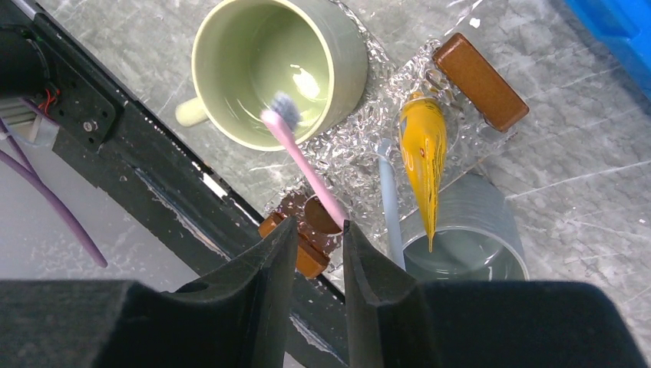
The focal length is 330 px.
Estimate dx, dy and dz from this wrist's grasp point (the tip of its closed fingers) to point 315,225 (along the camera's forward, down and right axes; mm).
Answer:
(107, 14, -7)

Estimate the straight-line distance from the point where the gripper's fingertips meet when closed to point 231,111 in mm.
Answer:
123

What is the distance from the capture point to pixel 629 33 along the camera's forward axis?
17.5 cm

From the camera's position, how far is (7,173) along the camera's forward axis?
412mm

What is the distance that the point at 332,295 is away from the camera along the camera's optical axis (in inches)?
14.26

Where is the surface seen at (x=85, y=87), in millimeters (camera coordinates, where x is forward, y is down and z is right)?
(325, -94, -243)

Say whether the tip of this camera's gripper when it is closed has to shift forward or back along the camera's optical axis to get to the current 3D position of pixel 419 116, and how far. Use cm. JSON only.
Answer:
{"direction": "forward", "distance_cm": 2.1}

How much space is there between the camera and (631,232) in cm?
26.2

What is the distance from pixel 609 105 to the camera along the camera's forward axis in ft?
0.77

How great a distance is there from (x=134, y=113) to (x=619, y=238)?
45.2 cm

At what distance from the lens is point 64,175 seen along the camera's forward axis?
1.276 feet

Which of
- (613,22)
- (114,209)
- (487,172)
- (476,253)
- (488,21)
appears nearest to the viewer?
(613,22)

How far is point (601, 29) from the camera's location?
7.63 inches

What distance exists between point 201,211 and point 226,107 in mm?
174

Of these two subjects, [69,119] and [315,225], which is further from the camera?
[69,119]

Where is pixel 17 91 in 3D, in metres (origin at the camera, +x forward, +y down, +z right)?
(0.308, -0.085, -0.293)

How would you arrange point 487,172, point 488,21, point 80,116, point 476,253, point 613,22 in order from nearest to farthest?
point 613,22 → point 488,21 → point 487,172 → point 476,253 → point 80,116

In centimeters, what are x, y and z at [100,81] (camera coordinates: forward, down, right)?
(33.0, -10.1, -23.1)

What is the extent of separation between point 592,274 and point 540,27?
21.0cm

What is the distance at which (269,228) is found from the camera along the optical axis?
0.25m

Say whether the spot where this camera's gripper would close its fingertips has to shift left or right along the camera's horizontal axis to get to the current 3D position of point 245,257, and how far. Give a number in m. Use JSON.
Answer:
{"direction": "left", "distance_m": 0.019}

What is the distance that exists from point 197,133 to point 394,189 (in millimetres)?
214

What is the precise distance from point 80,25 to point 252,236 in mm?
263

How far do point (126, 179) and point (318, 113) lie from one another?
242mm

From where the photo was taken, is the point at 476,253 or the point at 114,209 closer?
the point at 476,253

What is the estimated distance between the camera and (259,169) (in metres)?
0.32

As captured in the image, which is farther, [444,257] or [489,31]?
[444,257]
